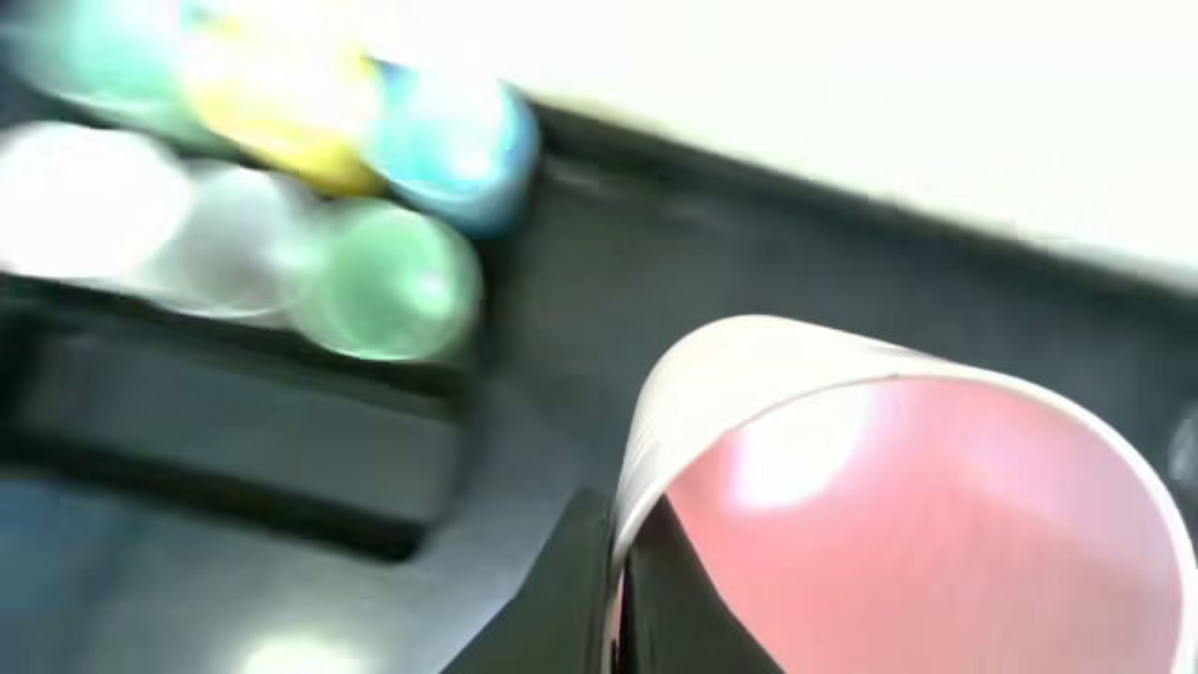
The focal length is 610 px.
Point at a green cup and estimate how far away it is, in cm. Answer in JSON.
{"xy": [384, 307], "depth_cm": 30.4}
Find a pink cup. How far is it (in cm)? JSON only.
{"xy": [933, 527], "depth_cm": 13.1}
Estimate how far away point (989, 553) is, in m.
0.121
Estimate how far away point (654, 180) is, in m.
0.413
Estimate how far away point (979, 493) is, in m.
0.124
